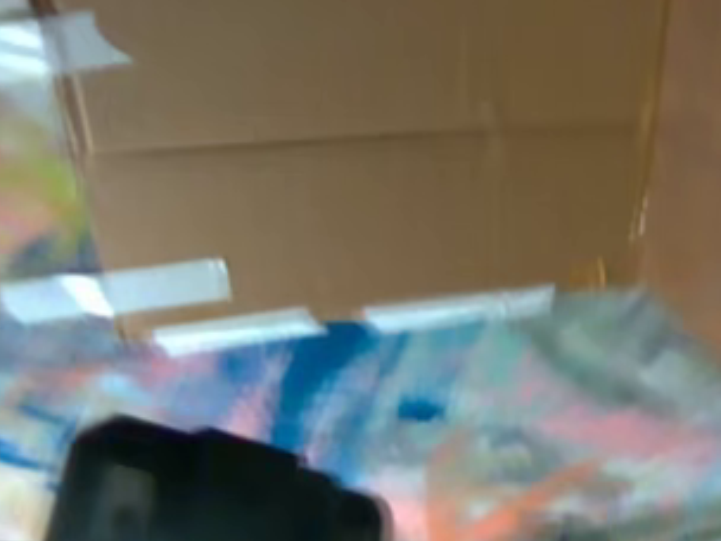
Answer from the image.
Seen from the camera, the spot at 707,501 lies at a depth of 1117mm.
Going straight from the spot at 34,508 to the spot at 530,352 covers 632mm.
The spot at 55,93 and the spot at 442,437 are 594mm apart.
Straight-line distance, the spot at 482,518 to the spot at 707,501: 364mm.
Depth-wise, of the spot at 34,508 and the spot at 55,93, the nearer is the spot at 55,93.
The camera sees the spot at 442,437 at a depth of 992mm.
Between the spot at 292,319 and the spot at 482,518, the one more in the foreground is the spot at 292,319.
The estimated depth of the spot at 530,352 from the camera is 953mm.
